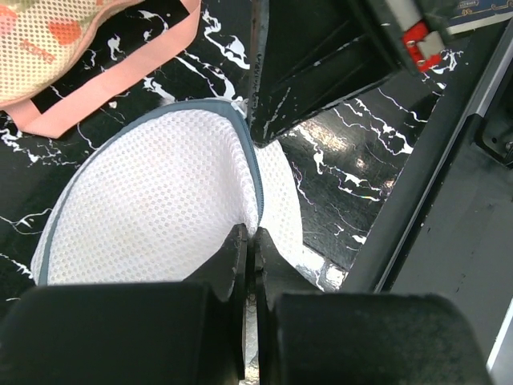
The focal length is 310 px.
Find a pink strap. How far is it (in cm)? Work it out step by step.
Position in the image: (104, 80)
Edges: (21, 129), (199, 20)
Size in pixels = √((199 − 21)² + (129 − 20)²) = 209 px
Actual size ≈ 17.4 cm
Distance from the camera = focal length × actual size ÷ size in pixels = 310 × 17.4 ÷ 209 = 25.8 cm
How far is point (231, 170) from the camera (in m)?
0.152
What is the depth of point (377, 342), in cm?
3.2
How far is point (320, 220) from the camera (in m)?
0.287
